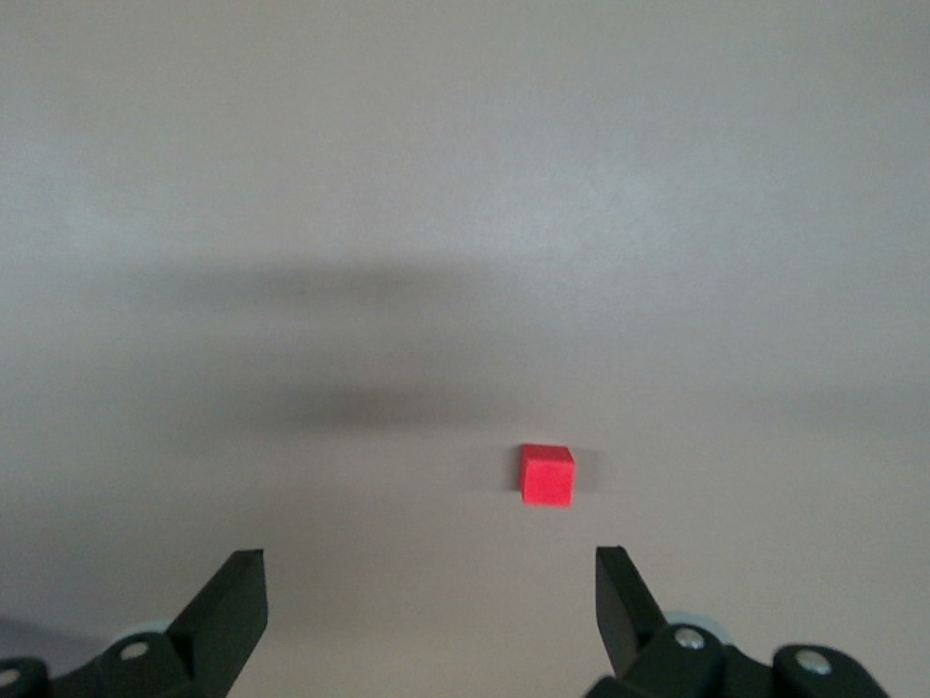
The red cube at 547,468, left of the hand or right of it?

Should be right.

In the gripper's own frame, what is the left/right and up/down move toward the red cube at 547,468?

Shift 6.9 cm right and 5.3 cm down.

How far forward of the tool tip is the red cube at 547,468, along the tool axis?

Approximately 23.7 cm.

